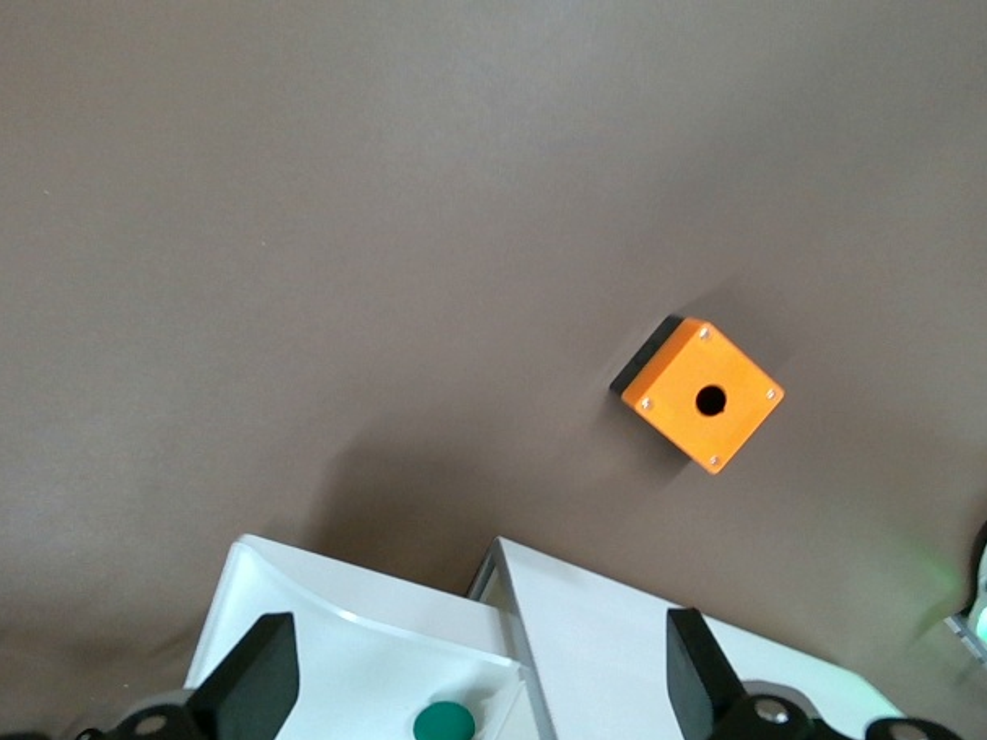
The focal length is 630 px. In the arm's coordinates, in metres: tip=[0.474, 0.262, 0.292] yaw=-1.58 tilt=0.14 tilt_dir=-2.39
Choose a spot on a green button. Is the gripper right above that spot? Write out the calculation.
Green button: pixel (444, 727)
Spot straight below the gripper: (461, 387)
Gap right in the image: about -0.017 m
Gap up in the image: about -0.158 m
Image right, in the arm's axes = (cos(yaw), sin(yaw)) = (cos(-1.58), sin(-1.58)) = (-0.009, -1.000)
Image up, in the arm's axes = (-sin(yaw), cos(yaw)) = (1.000, -0.009)
Move = gap right * image right + gap up * image up = -0.017 * (-0.009, -1.000) + (-0.158) * (1.000, -0.009) = (-0.158, 0.018) m
Target = tip + move = (0.474, 0.262) + (-0.158, 0.018) = (0.316, 0.280) m
Length of the move = sqrt((-0.158)^2 + 0.018^2) = 0.159 m
Lined up (within 0.02 m)? 0.159 >= 0.02, so no
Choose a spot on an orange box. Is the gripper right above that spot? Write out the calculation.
Orange box: pixel (693, 386)
Spot straight below the gripper: (461, 387)
Gap right in the image: about 0.148 m
Gap up in the image: about 0.009 m
Image right, in the arm's axes = (cos(yaw), sin(yaw)) = (cos(-1.58), sin(-1.58)) = (-0.009, -1.000)
Image up, in the arm's axes = (-sin(yaw), cos(yaw)) = (1.000, -0.009)
Move = gap right * image right + gap up * image up = 0.148 * (-0.009, -1.000) + 0.009 * (1.000, -0.009) = (0.008, -0.148) m
Target = tip + move = (0.474, 0.262) + (0.008, -0.148) = (0.482, 0.114) m
Length of the move = sqrt(0.008^2 + (-0.148)^2) = 0.148 m
Lined up (within 0.02 m)? 0.148 >= 0.02, so no
